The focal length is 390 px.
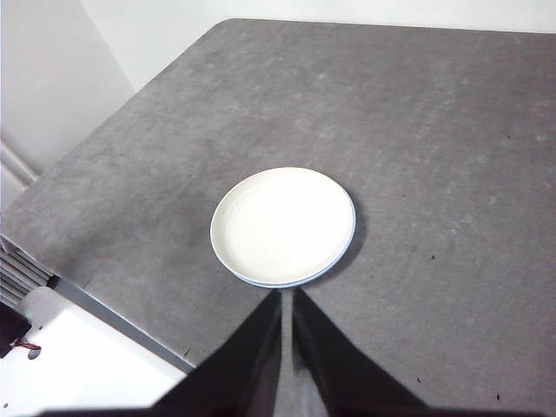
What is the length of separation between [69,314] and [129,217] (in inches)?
6.88

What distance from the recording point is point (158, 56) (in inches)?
53.61

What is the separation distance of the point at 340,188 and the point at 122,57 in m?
1.276

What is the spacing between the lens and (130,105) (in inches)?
35.33

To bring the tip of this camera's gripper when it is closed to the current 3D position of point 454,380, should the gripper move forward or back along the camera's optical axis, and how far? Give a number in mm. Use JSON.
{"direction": "forward", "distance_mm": 276}

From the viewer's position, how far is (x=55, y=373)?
20.43 inches

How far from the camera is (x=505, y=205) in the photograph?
19.91 inches

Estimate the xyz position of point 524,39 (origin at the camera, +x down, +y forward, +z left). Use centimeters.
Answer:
(-29.9, 69.9, -42.6)

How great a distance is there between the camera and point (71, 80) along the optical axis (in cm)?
143.3

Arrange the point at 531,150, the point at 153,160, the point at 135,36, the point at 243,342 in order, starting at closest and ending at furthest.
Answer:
the point at 243,342 < the point at 531,150 < the point at 153,160 < the point at 135,36

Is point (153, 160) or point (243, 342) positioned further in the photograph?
point (153, 160)

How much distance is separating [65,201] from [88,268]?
189mm

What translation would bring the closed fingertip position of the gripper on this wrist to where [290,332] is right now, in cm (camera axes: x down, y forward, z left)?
(12.1, 35.0, -0.6)

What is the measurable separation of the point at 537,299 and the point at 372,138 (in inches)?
12.96

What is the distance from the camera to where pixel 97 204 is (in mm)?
709

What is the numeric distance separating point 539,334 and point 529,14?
0.574 m

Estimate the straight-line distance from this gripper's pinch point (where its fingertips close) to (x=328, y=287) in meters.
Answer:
0.384

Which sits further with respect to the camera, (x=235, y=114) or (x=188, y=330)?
(x=235, y=114)

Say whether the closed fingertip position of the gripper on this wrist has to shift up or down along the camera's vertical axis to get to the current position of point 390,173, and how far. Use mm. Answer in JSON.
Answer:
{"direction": "up", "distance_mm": 81}

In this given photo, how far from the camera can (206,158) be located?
0.717 meters

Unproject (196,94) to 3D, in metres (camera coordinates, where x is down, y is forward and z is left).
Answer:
(-0.247, 0.857, 0.192)

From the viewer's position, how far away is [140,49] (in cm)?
139.0

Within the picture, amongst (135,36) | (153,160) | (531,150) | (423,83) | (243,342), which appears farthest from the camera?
(135,36)

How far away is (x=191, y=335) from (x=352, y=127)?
16.44 inches

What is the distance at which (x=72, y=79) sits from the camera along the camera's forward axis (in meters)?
1.434

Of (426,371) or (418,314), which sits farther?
(418,314)

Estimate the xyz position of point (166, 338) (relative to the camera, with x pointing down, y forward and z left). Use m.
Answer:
(0.170, 0.511, 0.154)
